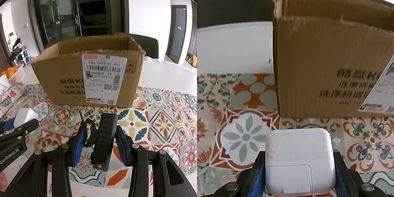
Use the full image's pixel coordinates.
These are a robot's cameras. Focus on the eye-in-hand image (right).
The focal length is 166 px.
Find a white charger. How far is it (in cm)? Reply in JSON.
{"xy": [300, 164], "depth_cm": 9.6}
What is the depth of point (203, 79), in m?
0.301
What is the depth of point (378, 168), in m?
0.205
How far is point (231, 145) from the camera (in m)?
0.216
